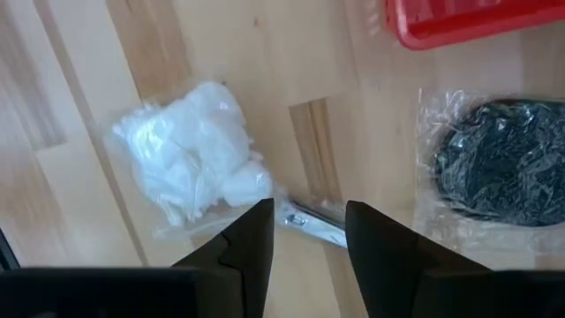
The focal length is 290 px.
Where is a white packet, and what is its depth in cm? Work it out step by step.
Pixel: (195, 163)
Opposite edges: (137, 181), (247, 133)
Apparent size = sqrt((247 - 137)**2 + (181 - 133)**2) = 120 px
Real size ~ 6.9 cm
Depth = focal length * real size / apparent size = 290 * 6.9 / 120 = 16.7 cm
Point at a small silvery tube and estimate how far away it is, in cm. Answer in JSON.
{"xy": [313, 222], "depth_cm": 18.4}
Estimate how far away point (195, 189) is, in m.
0.157
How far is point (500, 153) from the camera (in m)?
0.163
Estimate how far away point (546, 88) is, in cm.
15.7
